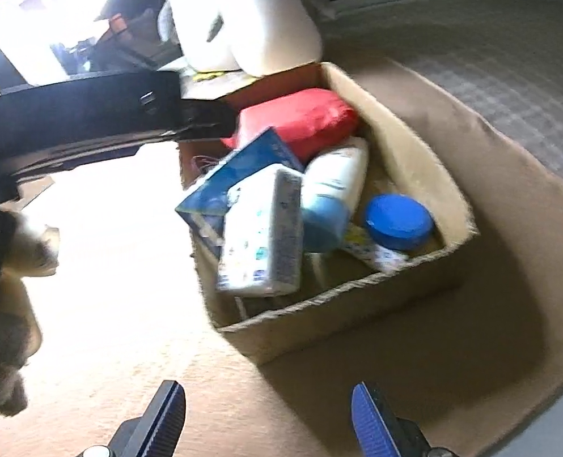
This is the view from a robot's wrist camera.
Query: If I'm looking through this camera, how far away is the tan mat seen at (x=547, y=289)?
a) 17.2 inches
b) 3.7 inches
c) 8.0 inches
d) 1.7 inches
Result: c
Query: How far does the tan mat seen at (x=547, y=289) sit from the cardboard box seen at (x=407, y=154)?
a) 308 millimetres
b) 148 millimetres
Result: b
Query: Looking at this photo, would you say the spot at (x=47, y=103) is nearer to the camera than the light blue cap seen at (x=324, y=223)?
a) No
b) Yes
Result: b
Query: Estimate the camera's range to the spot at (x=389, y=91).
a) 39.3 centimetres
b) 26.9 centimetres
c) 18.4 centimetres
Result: a
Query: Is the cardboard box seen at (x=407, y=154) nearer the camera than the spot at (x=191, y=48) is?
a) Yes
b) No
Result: a
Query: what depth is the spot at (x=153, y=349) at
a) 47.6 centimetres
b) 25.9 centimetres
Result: b
